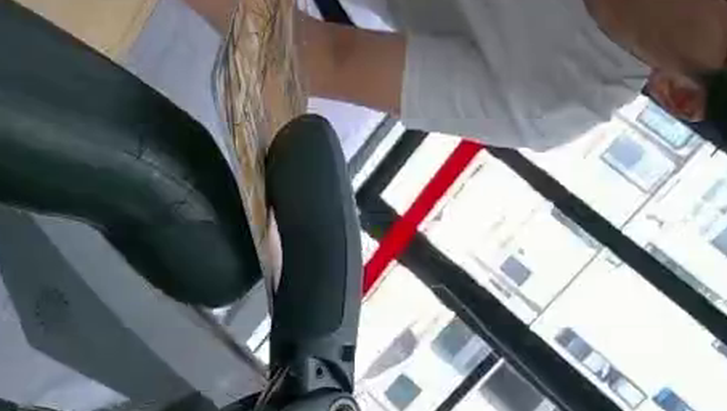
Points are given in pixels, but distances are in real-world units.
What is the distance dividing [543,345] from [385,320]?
89.7 centimetres

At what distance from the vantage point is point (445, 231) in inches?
142.61

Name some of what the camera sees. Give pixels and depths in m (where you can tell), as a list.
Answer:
- thin patterned card (260, 74)
- sensor stand (50, 312): 1.307 m

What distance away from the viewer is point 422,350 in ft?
12.182

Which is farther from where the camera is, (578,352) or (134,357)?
(578,352)

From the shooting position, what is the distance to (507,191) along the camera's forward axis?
3512 millimetres

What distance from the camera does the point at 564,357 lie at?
3.248 m

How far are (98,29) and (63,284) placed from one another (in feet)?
2.708

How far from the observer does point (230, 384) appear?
1.273m

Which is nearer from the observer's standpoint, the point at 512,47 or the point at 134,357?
the point at 512,47

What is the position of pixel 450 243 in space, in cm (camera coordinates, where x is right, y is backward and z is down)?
(43.0, -360.7, 20.0)

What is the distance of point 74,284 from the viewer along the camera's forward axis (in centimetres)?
128.5

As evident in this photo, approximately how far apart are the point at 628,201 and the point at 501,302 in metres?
0.715

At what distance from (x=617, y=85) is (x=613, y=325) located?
2660 millimetres

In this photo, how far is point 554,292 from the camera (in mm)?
3372

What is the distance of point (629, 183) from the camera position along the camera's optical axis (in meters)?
3.244

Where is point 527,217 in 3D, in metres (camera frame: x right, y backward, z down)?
(0.777, -3.464, 0.068)
